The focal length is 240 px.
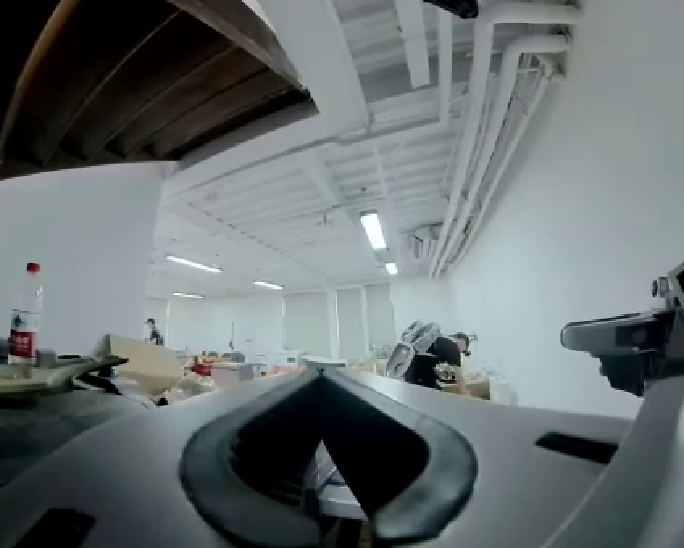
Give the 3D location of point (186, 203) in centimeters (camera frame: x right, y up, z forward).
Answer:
(-175.9, 78.0, 236.2)

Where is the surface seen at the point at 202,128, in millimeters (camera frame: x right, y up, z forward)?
(-848, 893, 1194)

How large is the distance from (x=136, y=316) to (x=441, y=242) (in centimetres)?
355.9

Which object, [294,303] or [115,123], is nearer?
[115,123]

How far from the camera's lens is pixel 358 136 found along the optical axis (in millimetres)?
1393

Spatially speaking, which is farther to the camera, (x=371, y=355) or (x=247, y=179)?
(x=371, y=355)

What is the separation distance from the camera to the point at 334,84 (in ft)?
3.38

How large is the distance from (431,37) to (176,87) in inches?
53.39

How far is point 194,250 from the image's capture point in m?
3.74

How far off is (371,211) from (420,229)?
160.5cm

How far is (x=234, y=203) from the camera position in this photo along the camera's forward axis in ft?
8.43

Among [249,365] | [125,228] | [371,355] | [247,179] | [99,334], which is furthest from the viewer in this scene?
[371,355]

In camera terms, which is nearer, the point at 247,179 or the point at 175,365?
the point at 175,365

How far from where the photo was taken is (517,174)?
1.71 metres

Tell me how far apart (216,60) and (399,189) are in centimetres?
224.3

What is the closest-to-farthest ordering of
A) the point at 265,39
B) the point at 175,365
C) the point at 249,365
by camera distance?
the point at 265,39 < the point at 175,365 < the point at 249,365

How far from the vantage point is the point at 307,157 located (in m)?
1.69

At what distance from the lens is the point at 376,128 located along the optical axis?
136.3 centimetres

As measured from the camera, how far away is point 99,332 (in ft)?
3.37

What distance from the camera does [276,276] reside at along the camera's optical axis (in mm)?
5124

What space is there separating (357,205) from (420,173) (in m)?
0.73

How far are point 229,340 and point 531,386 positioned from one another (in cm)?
580.6

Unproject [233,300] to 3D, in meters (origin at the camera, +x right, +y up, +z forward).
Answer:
(-2.662, -0.689, 5.639)
